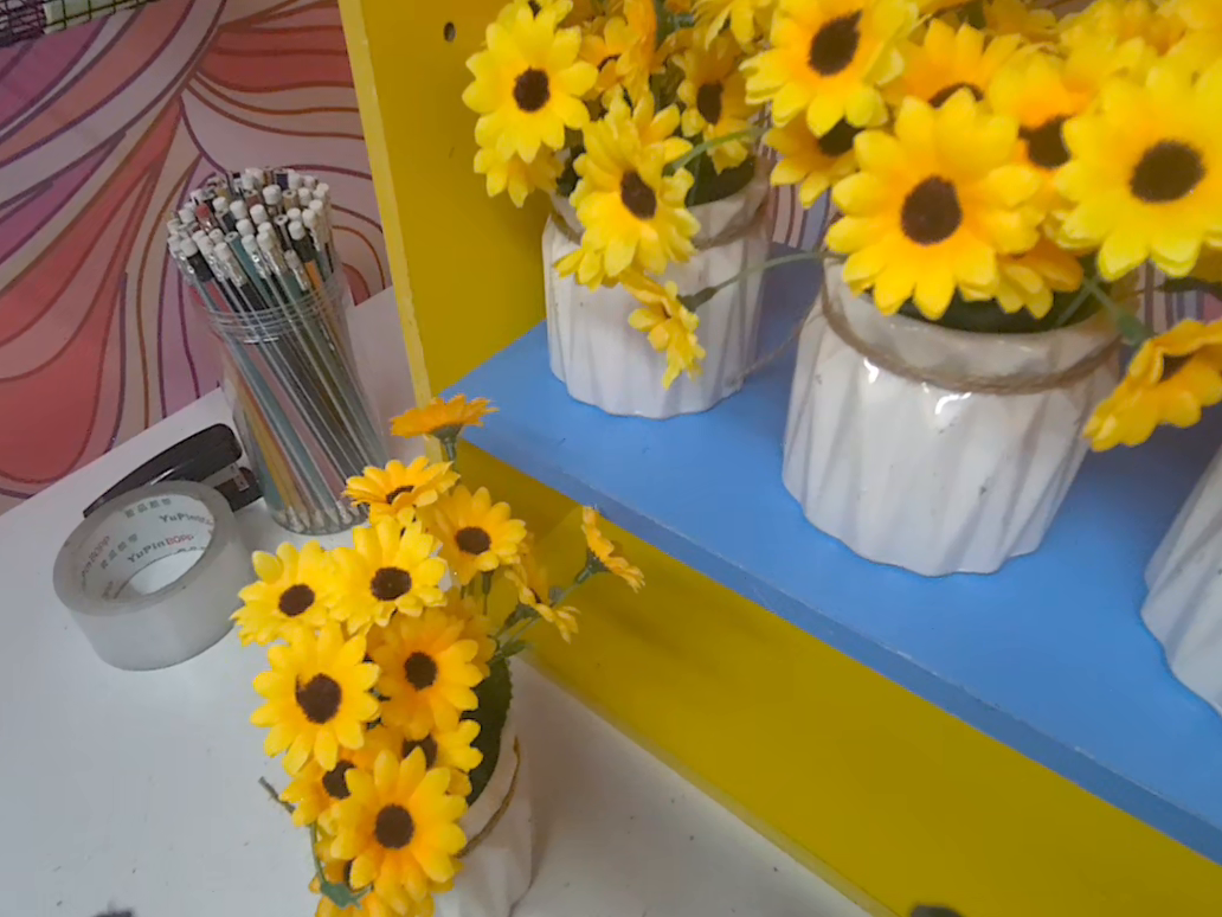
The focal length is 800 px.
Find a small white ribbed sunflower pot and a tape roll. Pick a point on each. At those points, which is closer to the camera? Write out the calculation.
Small white ribbed sunflower pot: pixel (609, 366), depth ≈ 32.0 cm
Tape roll: pixel (175, 519), depth ≈ 49.6 cm
Comparison: 32.0 < 49.6
Closer: small white ribbed sunflower pot
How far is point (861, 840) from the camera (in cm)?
34.4
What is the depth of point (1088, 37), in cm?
17.6
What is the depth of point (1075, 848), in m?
0.336
